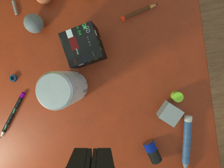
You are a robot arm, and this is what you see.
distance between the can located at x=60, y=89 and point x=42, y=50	165 mm
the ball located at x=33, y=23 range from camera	394 mm
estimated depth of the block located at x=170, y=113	372 mm
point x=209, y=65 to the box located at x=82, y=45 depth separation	790 mm
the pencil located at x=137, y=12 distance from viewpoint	394 mm
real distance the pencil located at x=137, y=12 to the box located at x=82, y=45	146 mm
